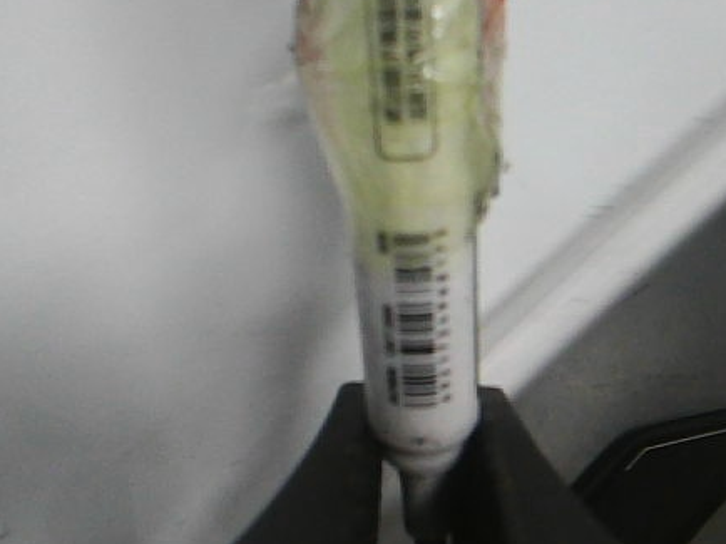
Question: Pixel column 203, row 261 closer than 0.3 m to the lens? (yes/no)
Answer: yes

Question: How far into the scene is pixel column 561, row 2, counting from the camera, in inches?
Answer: 6.3 in

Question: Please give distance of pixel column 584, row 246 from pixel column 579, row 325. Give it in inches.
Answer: 0.7 in

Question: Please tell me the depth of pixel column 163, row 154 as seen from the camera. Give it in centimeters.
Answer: 14.0 cm

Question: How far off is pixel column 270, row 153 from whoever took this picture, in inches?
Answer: 5.8 in

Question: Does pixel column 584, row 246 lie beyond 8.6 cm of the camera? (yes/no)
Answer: yes

